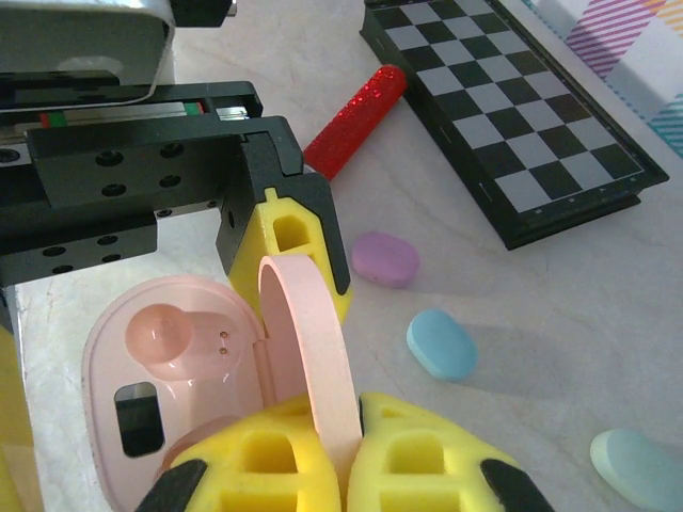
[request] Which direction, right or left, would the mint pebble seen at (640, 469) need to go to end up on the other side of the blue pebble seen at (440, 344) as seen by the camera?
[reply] left
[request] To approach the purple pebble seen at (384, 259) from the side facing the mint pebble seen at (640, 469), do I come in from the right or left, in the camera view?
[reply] right
